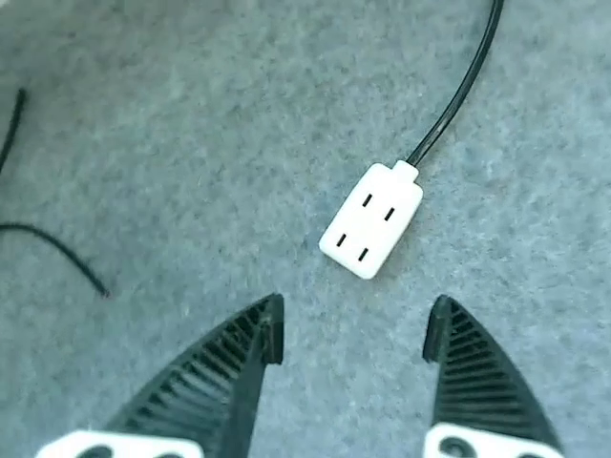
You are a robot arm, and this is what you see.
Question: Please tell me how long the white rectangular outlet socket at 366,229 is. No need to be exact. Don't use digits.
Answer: Six centimetres

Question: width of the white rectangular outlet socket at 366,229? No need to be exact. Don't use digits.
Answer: Three centimetres

